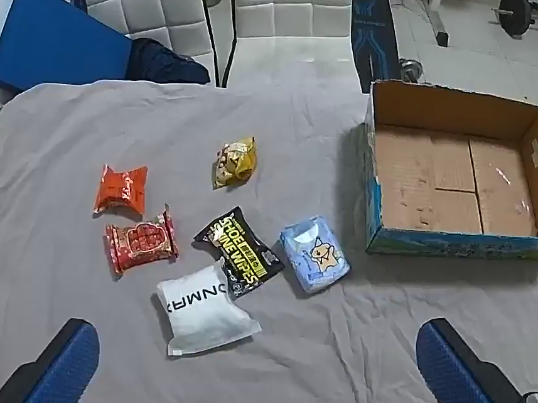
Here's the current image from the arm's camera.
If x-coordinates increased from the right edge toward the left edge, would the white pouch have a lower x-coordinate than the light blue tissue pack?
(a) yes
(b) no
b

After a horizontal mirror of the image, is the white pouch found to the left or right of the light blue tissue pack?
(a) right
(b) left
a

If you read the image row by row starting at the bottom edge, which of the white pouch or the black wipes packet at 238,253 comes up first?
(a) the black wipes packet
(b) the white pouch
b

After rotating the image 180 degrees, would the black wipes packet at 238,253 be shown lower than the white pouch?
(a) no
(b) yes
b

